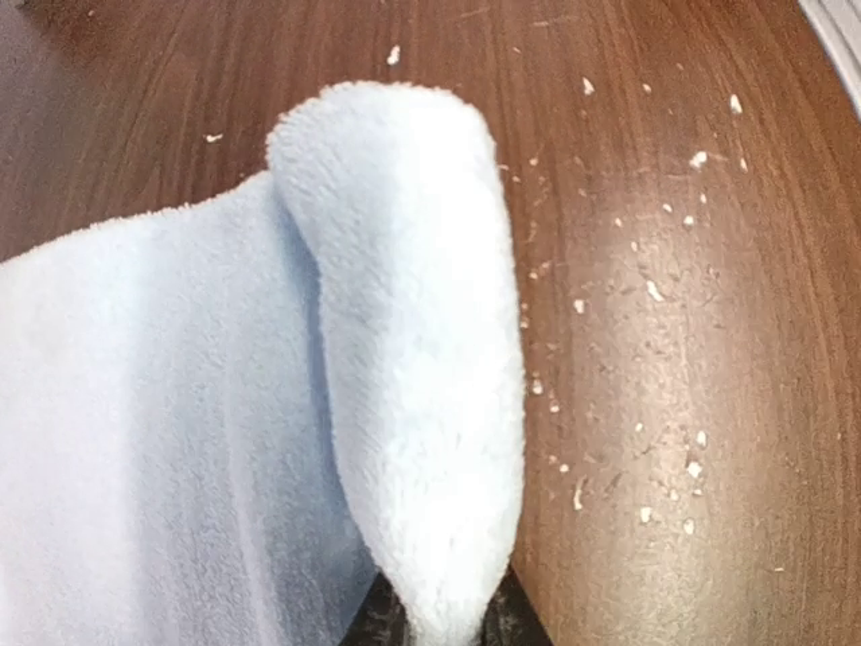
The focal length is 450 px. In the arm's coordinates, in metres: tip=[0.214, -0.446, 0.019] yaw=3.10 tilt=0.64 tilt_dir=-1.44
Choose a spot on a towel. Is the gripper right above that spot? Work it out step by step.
Towel: at (261, 382)
Going straight down, the gripper lands at: (446, 571)
Gap right in the picture ~ -0.043 m
Gap up in the picture ~ 0.042 m
Picture right, in the arm's axes = (cos(yaw), sin(yaw)) = (cos(3.10), sin(3.10)) = (-0.999, 0.042)
Picture up, in the arm's axes = (-sin(yaw), cos(yaw)) = (-0.042, -0.999)
Move = gap right * picture right + gap up * picture up = -0.043 * (-0.999, 0.042) + 0.042 * (-0.042, -0.999) = (0.041, -0.044) m
Target = tip + move = (0.214, -0.446) + (0.041, -0.044) = (0.255, -0.490) m
Distance to move = sqrt(0.041**2 + (-0.044)**2) = 0.060 m
Lined up (within 0.02 m)? 0.060 >= 0.02, so no
